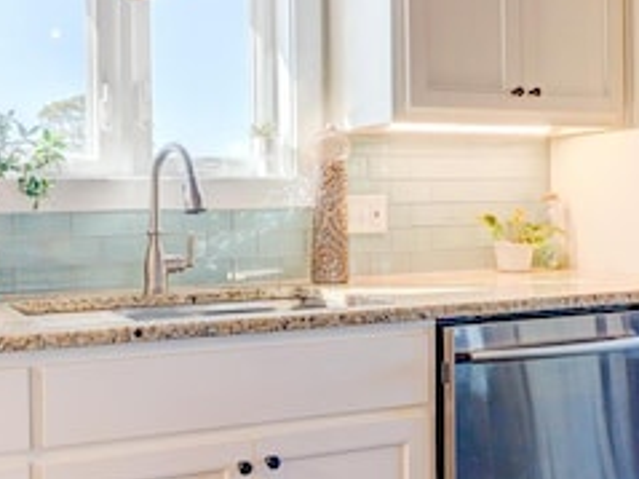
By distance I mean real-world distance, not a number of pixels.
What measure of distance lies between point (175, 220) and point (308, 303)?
445mm

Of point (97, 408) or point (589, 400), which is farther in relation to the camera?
point (589, 400)

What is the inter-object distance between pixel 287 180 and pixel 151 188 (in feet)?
1.51

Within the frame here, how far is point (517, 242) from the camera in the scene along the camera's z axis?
2904 millimetres

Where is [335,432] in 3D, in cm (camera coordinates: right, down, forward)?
(3, 41, 196)

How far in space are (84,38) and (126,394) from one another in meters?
1.12

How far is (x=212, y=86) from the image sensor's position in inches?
103

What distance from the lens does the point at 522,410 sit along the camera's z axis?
2.17m

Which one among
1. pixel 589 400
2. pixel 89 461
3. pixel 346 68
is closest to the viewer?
pixel 89 461

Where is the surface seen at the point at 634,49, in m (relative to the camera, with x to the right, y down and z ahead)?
(0.90, -0.55, 2.81)

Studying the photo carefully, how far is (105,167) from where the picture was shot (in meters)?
2.43

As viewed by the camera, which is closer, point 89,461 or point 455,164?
point 89,461

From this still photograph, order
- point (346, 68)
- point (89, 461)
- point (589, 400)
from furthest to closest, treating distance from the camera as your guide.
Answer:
point (346, 68) → point (589, 400) → point (89, 461)

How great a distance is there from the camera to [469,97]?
256cm

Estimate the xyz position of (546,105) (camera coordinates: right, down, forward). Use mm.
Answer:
(625, -376, 2684)

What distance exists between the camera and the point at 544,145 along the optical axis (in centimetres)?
314

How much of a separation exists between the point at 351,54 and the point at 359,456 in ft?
3.91

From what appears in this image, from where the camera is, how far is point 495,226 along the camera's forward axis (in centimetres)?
292

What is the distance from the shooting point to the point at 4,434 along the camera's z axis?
160 centimetres

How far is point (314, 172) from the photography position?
264 centimetres

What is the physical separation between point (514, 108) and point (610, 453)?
3.10 ft

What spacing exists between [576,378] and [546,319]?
165 millimetres

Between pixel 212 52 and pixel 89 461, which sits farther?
pixel 212 52
